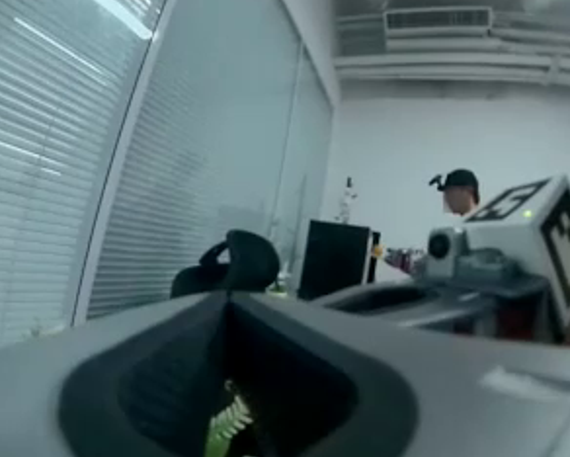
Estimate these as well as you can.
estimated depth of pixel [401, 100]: 278.5 centimetres.
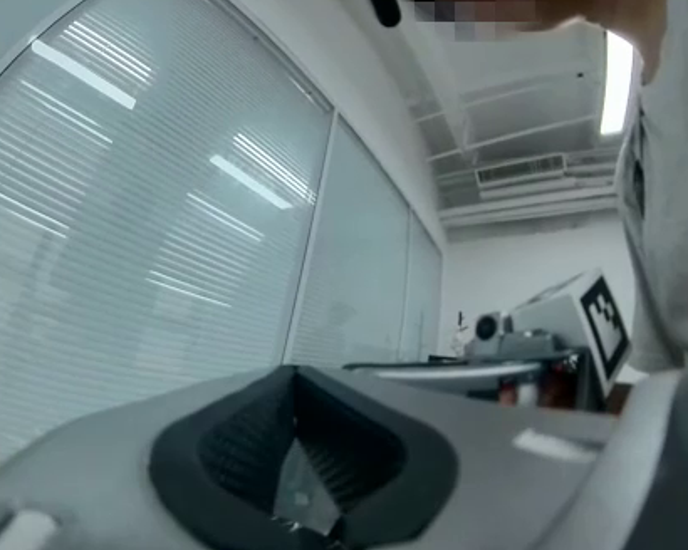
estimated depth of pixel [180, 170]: 58.9 centimetres.
